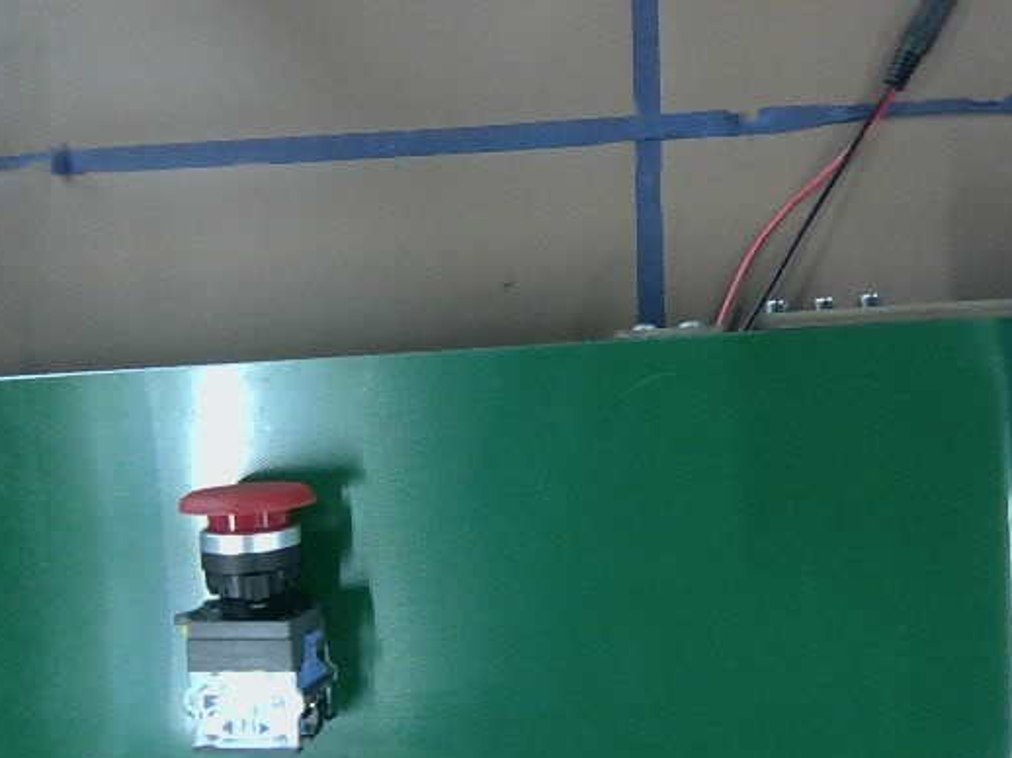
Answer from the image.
**Question:** The red button length in millimeters? Leave out the unit.
**Answer:** 39

**Question:** Before I do anything, I need to know how wide the red button is. Answer in millimeters. Leave out the unit.
**Answer:** 16

